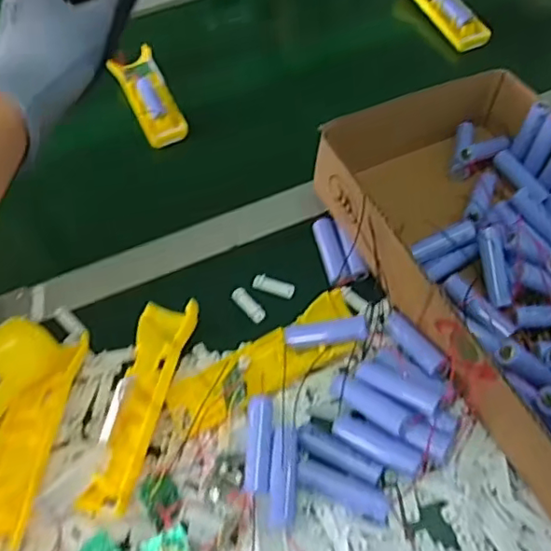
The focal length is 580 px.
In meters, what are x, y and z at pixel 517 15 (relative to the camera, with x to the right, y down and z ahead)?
(0.400, -0.430, 0.955)

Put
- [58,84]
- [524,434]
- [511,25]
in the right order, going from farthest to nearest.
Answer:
[511,25], [524,434], [58,84]

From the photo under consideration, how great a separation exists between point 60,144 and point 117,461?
744 mm

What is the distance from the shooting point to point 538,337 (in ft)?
1.542

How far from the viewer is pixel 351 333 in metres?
0.440

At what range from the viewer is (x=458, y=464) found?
1.352ft

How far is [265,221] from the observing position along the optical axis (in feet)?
1.801

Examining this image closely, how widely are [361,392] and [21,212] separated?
77.9 cm

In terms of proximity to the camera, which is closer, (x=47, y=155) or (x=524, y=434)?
(x=524, y=434)

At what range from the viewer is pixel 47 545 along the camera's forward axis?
40.3 cm

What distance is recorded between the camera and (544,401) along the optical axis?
0.393 metres

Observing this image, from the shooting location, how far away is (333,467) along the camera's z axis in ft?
1.370

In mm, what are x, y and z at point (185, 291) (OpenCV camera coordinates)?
(-88, 15, 570)

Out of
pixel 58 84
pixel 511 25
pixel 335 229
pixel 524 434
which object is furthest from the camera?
pixel 511 25

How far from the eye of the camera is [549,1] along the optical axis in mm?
889

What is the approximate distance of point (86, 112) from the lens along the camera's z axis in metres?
1.007

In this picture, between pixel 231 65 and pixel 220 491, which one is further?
pixel 231 65

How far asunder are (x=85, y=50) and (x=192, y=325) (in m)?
0.218

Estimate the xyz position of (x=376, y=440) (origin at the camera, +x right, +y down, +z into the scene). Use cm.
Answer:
(7.1, 11.7, 41.6)

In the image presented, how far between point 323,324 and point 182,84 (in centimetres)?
70.0

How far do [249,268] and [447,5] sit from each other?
1.332 ft

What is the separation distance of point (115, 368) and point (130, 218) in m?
0.638

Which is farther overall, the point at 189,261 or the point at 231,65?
the point at 231,65
